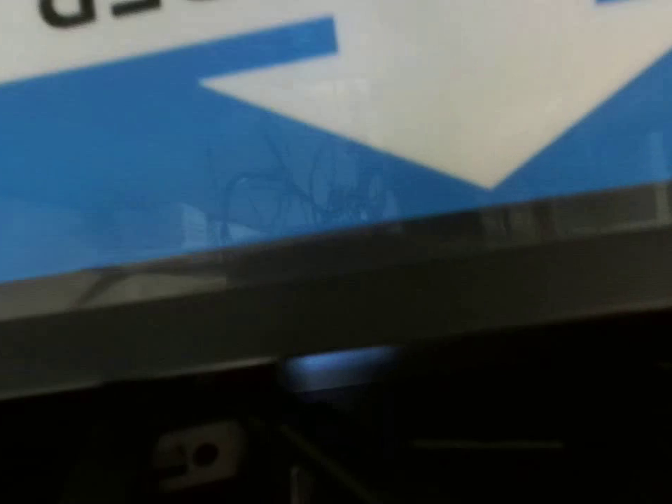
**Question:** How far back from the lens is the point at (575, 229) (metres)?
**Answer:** It's about 0.094 m away.

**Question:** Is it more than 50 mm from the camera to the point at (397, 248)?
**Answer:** Yep

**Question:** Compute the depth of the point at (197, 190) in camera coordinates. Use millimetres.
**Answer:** Roughly 101 mm from the viewpoint.

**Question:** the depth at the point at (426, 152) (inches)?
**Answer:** Depth: 3.8 in.

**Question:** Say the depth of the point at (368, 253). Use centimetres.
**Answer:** That's 9.7 cm.

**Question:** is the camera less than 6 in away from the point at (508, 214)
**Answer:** Yep

